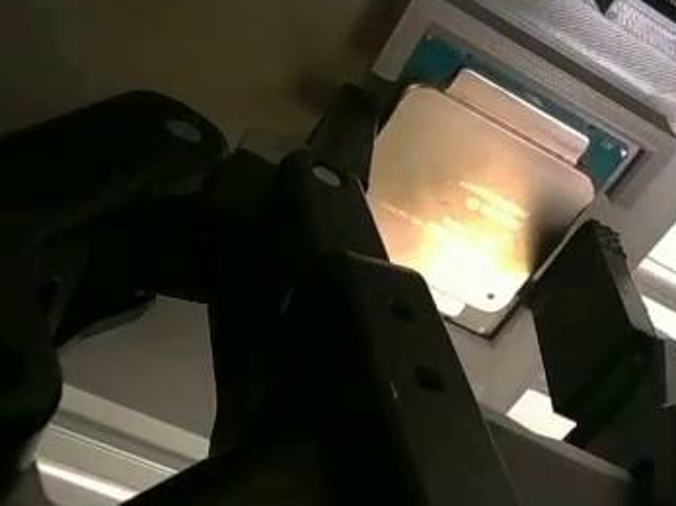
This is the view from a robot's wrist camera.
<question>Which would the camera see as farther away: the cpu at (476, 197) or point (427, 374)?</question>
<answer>The cpu at (476, 197).</answer>
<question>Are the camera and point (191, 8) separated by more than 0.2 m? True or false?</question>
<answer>False.</answer>
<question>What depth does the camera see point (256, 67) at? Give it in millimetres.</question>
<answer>Approximately 150 mm.</answer>
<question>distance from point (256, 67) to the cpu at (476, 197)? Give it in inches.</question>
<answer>Approximately 1.9 in.</answer>
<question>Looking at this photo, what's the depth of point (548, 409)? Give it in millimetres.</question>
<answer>Approximately 193 mm.</answer>
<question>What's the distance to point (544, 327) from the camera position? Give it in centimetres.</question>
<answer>Approximately 14.4 cm.</answer>
